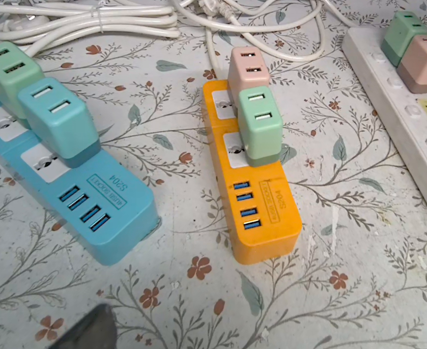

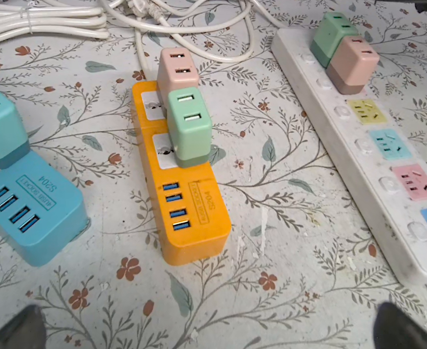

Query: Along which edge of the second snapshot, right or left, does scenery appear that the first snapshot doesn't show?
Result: right
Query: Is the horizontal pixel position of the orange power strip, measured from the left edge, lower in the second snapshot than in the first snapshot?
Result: yes
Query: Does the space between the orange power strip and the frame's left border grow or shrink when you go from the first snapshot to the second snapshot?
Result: shrink
